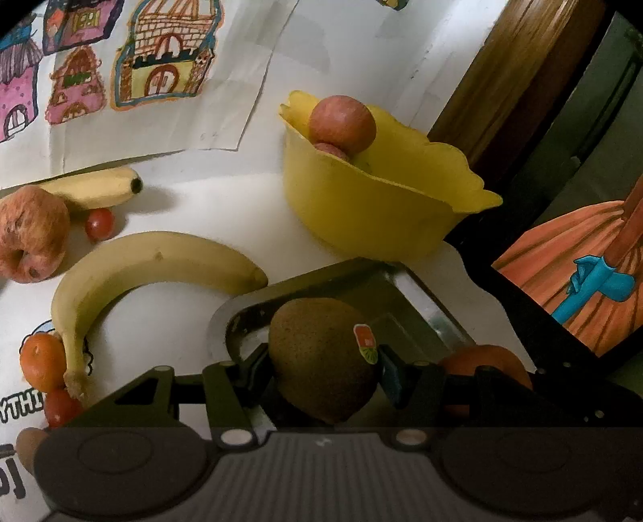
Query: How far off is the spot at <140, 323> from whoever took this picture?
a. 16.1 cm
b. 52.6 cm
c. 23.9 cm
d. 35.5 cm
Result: a. 16.1 cm
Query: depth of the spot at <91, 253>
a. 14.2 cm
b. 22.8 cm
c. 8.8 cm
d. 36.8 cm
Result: a. 14.2 cm
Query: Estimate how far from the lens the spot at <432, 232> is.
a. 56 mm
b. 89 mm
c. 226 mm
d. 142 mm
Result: c. 226 mm
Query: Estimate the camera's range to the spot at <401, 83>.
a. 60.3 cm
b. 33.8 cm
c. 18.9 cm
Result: b. 33.8 cm
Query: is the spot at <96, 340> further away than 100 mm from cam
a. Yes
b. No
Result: a. Yes
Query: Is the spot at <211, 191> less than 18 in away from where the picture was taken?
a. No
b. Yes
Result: b. Yes
